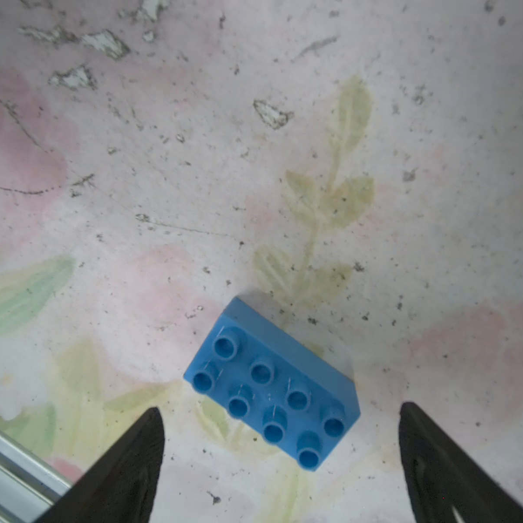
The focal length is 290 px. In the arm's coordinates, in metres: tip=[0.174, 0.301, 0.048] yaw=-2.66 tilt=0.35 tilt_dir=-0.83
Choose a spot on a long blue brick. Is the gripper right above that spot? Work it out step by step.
Long blue brick: pixel (273, 385)
Going straight down, the gripper lands at: (282, 398)
Offset right in the image ≈ -0.004 m
Offset up in the image ≈ 0.004 m
Image right, in the arm's axes = (cos(yaw), sin(yaw)) = (cos(-2.66), sin(-2.66)) = (-0.886, -0.463)
Image up, in the arm's axes = (-sin(yaw), cos(yaw)) = (0.463, -0.886)
Move = offset right × image right + offset up × image up = -0.004 × (-0.886, -0.463) + 0.004 × (0.463, -0.886) = (0.005, -0.002) m
New position = tip + move = (0.174, 0.301) + (0.005, -0.002) = (0.179, 0.299) m
Length of the move = √(0.005² + (-0.002)²) = 0.005 m
Lined up (within 0.02 m)? 0.005 < 0.02, so yes
